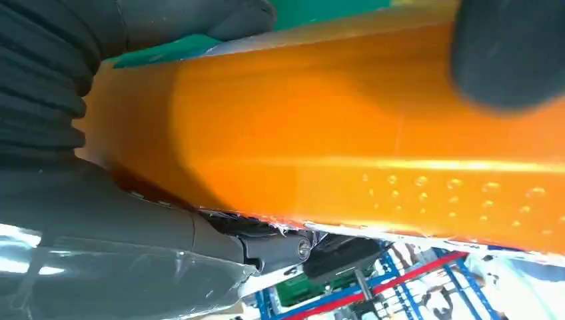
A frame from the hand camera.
Give me the range from the camera to pixel x=351, y=295.
Answer:
Roughly 2.20m from the viewpoint.
